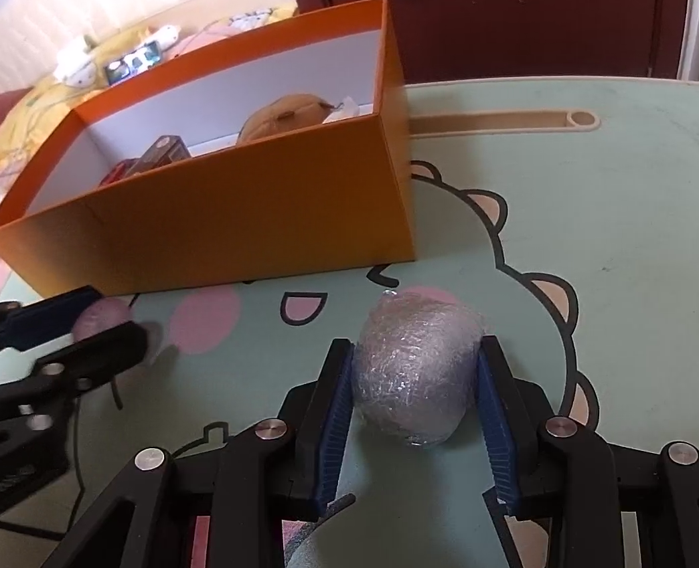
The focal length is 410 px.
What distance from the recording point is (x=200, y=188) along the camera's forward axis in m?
0.13

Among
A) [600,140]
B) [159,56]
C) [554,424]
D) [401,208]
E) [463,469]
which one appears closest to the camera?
[554,424]

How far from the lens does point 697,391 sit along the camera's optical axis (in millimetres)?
93

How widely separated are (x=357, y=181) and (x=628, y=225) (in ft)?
0.36

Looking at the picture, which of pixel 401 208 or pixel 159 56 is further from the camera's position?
pixel 159 56

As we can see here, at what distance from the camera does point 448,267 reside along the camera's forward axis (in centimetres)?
15.1

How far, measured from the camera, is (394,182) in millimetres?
124

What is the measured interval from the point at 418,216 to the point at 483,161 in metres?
0.04

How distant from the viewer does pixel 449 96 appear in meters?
0.22

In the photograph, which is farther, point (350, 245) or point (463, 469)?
point (350, 245)

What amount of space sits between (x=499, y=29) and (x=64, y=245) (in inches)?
31.62

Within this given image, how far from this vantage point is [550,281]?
0.439ft

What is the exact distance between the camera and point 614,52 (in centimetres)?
60.0

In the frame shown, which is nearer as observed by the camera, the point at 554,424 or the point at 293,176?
the point at 554,424

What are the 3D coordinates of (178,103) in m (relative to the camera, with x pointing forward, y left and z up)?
(0.231, 0.114, 0.111)

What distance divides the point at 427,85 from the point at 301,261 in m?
0.15

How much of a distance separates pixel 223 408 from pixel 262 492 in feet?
0.28

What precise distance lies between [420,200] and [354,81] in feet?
0.31

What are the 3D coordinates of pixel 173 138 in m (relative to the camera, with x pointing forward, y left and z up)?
(0.193, 0.095, 0.073)

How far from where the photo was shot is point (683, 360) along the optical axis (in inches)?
3.93

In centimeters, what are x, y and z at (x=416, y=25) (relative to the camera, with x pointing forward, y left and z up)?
(69.6, -11.8, 51.4)

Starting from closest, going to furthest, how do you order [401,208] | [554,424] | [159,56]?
[554,424]
[401,208]
[159,56]

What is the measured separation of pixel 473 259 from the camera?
15.0 cm
